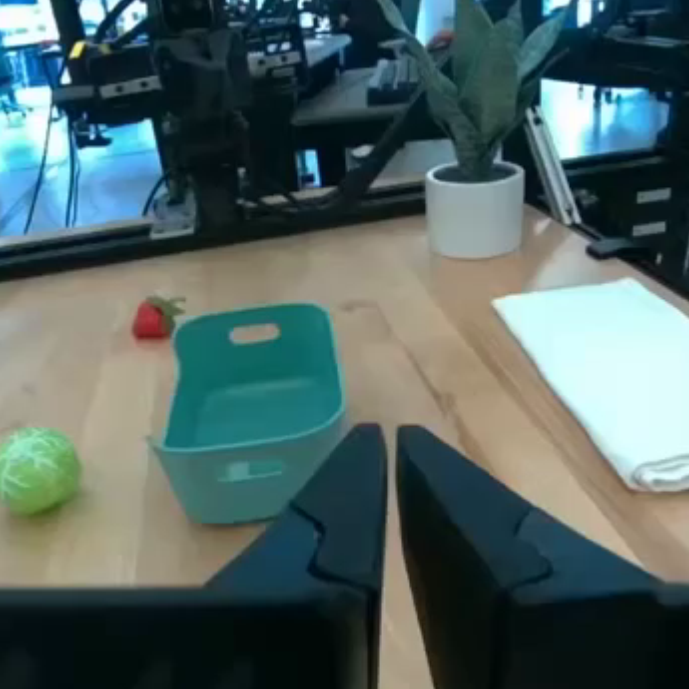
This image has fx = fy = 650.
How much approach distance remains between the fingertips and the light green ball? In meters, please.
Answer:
0.215
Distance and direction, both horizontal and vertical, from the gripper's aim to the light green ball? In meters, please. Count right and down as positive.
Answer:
[-0.177, +0.129]
